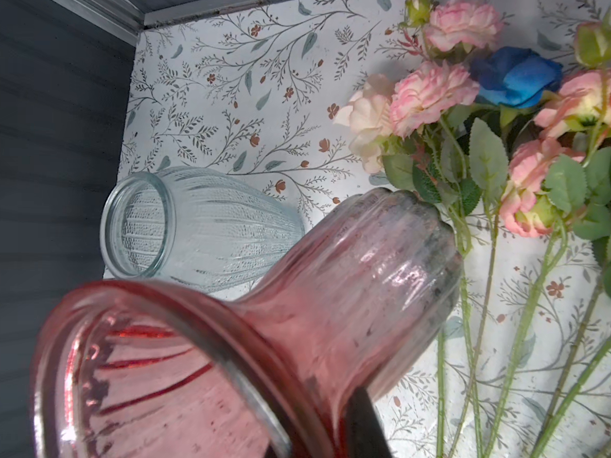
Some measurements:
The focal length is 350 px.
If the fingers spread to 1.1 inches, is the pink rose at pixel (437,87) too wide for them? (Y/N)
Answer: Y.
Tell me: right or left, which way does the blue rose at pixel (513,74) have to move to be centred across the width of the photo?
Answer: Left.
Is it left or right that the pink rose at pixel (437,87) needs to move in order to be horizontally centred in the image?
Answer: Left.
